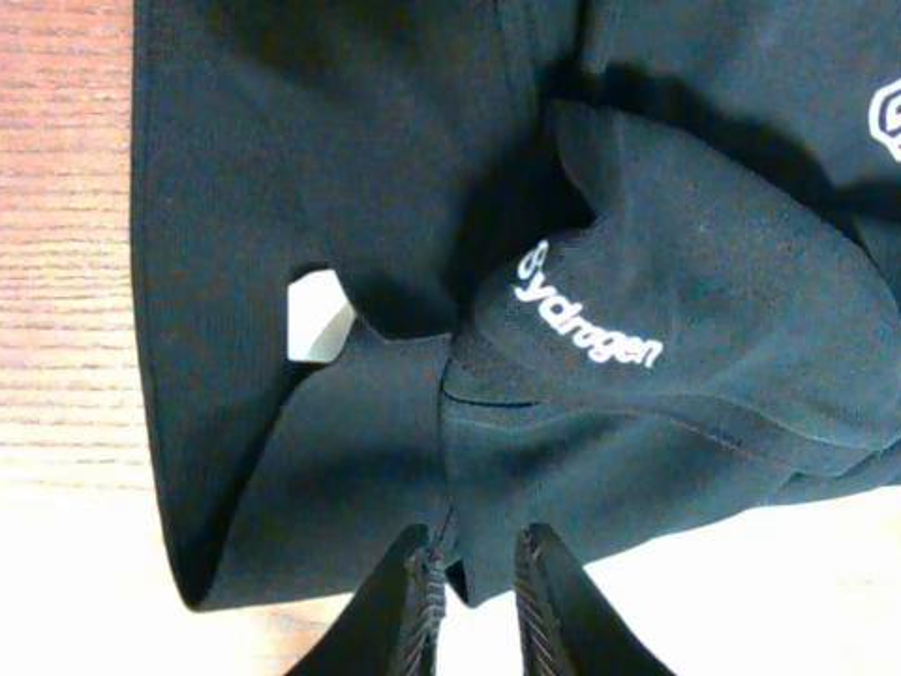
From where the picture was taken, the white tag is about 6.6 inches away.
The segment joining the white tag located at <318, 303> and the black fabric located at <815, 348> has a length of 5.2 inches.
To grasp the white tag, the gripper must open about 0.7 inches.
